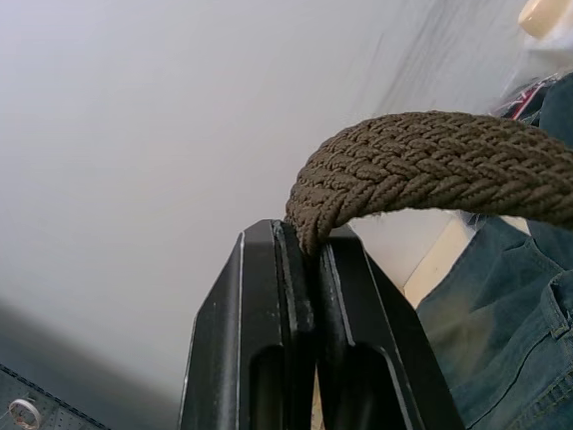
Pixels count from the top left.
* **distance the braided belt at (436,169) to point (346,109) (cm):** 57
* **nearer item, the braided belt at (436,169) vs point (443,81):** braided belt at (436,169)
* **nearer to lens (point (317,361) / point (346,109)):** point (317,361)
